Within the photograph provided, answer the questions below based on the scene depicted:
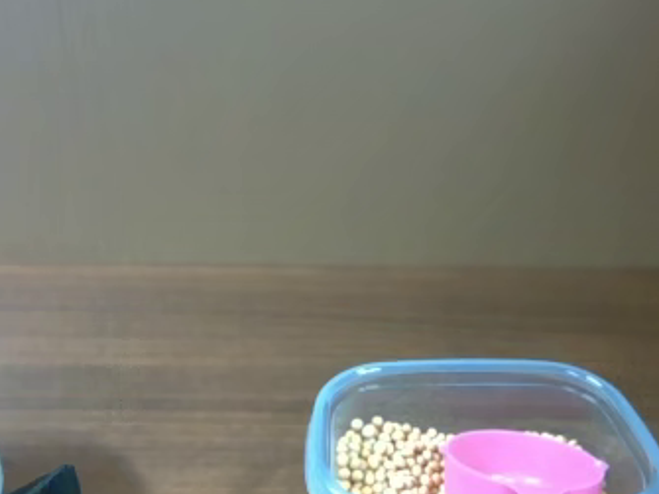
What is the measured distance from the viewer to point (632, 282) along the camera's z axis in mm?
603

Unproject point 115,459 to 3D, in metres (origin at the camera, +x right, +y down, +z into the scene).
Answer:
(-0.124, 0.125, 0.381)

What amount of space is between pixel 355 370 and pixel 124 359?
221 mm

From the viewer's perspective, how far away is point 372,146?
591 millimetres

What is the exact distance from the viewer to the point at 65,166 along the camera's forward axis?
23.73 inches

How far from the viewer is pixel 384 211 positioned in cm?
61.5

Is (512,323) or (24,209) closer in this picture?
(512,323)

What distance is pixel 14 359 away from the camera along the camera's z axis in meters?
0.48

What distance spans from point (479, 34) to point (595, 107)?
12.9 cm

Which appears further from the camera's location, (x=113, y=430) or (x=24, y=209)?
(x=24, y=209)

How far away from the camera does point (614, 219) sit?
0.61m

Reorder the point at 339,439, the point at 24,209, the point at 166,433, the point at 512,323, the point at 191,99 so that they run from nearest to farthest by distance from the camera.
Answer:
the point at 339,439
the point at 166,433
the point at 512,323
the point at 191,99
the point at 24,209

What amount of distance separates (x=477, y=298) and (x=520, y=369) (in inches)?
9.35

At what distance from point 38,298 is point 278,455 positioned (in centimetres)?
30.1

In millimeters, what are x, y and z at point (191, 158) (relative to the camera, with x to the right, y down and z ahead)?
(-123, -80, 598)

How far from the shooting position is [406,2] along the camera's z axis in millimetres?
543

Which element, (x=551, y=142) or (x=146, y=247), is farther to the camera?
(x=146, y=247)

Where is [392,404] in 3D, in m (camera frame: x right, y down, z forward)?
(0.034, 0.085, 0.338)

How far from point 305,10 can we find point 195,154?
0.16 metres

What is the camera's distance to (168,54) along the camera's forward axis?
0.56 m

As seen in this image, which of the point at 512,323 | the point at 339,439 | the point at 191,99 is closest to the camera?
the point at 339,439

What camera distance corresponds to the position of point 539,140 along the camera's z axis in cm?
58.6

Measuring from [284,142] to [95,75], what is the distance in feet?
0.55
